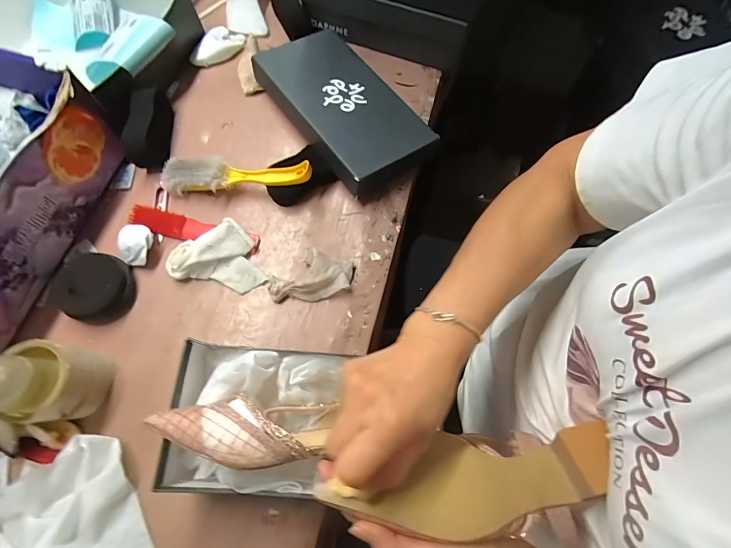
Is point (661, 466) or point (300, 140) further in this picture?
point (300, 140)

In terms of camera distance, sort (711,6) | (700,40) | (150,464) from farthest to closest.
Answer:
1. (711,6)
2. (700,40)
3. (150,464)

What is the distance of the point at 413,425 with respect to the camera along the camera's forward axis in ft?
0.782

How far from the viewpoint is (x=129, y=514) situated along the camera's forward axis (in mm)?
434

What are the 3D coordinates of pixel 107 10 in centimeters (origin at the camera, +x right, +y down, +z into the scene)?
(-45.8, -46.8, 65.2)

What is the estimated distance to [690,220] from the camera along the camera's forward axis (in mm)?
206

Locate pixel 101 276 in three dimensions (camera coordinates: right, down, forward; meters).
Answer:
(-0.355, 0.003, 0.494)

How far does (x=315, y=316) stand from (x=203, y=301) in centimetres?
16.1

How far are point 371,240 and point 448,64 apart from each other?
392mm

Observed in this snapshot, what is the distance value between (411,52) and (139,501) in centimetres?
77.9

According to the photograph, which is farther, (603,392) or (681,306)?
(603,392)

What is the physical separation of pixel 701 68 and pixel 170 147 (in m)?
0.659

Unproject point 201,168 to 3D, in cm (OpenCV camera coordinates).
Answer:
(-24.0, -15.5, 53.9)

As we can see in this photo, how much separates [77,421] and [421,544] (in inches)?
18.02

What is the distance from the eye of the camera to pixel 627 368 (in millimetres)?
230

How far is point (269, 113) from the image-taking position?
62.3 centimetres

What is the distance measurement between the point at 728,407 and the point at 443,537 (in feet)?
0.585

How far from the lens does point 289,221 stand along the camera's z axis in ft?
1.852

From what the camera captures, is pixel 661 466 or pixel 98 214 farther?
pixel 98 214

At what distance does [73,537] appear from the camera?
0.412 meters

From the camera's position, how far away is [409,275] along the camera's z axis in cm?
89.3

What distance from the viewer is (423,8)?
57.7 centimetres

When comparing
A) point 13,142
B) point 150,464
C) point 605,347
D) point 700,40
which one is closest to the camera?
point 605,347
